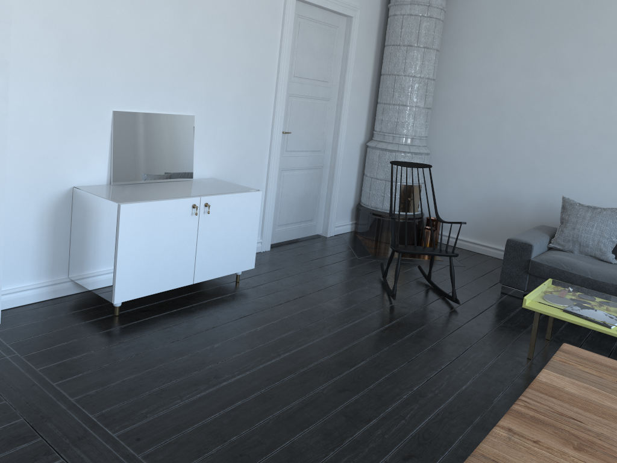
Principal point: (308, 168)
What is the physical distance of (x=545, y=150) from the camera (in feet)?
17.6

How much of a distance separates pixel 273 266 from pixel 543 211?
112 inches

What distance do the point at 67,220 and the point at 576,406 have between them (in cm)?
307

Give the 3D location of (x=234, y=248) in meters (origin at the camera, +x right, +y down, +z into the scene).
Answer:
(-0.55, 0.59, 3.91)

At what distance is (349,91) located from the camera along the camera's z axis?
223 inches

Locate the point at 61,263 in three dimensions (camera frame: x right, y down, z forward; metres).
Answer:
(-1.62, 0.62, 3.47)

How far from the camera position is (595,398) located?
150 cm

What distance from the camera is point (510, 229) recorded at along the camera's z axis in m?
5.62

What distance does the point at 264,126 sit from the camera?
4.76 meters

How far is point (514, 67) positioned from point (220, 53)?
314 centimetres

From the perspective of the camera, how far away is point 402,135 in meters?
5.72

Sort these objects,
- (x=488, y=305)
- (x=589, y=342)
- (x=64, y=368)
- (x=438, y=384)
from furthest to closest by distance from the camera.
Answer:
(x=488, y=305) → (x=589, y=342) → (x=438, y=384) → (x=64, y=368)

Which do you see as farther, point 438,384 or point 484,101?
point 484,101

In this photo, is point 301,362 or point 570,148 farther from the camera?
point 570,148

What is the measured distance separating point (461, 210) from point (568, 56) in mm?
1928

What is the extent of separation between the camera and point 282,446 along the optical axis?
2245 millimetres

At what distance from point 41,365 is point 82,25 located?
2.00 metres

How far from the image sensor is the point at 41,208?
10.9 ft

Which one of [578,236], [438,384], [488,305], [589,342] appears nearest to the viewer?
[438,384]

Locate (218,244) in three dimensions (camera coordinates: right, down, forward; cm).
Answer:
(-64, 54, 378)

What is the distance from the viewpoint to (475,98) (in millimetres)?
5812

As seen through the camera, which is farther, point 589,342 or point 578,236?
point 578,236

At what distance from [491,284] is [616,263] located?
1014 mm
